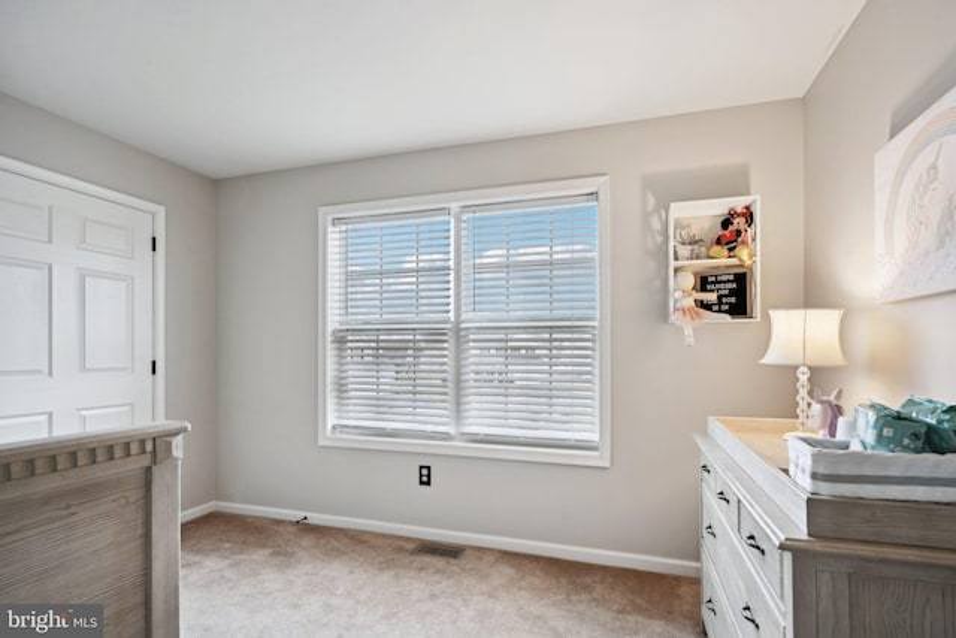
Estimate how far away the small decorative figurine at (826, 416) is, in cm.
162.4
